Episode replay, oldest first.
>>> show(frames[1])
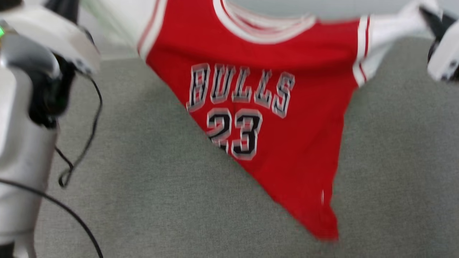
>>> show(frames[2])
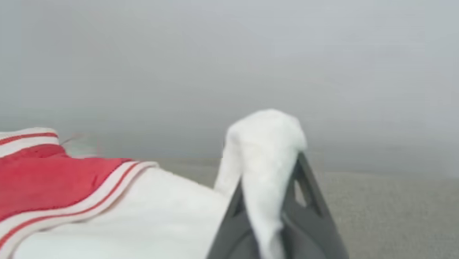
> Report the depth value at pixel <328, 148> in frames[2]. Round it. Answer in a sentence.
The depth of pixel <328, 148> in frames[2] is 24 in.
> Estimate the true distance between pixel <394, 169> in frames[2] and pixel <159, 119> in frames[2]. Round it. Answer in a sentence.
The vector from pixel <394, 169> in frames[2] to pixel <159, 119> in frames[2] has a length of 16 in.
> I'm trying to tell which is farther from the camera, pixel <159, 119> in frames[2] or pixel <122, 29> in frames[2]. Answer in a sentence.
Looking at pixel <159, 119> in frames[2] and pixel <122, 29> in frames[2], the one further back is pixel <159, 119> in frames[2].
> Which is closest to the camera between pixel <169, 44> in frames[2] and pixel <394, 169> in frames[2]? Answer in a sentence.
Looking at pixel <169, 44> in frames[2] and pixel <394, 169> in frames[2], what sits nearer the lens is pixel <169, 44> in frames[2].
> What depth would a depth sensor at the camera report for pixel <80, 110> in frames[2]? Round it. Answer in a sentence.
Looking through the camera, pixel <80, 110> in frames[2] is about 25 in away.
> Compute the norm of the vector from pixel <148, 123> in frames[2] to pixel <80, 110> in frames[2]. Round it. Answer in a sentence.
Pixel <148, 123> in frames[2] and pixel <80, 110> in frames[2] are 4 in apart.
